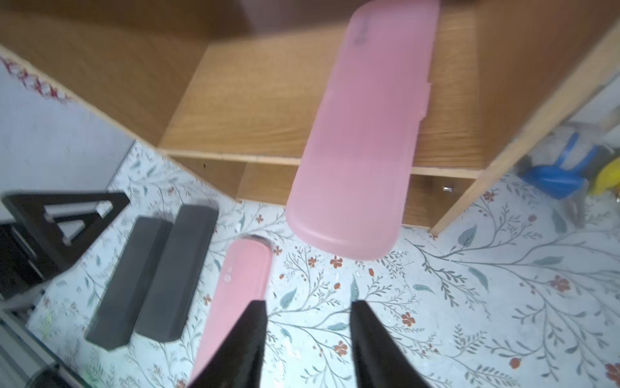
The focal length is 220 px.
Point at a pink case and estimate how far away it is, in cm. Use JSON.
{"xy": [345, 206], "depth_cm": 13.7}
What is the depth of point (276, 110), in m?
0.21
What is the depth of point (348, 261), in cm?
31.1
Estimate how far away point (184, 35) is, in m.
0.26
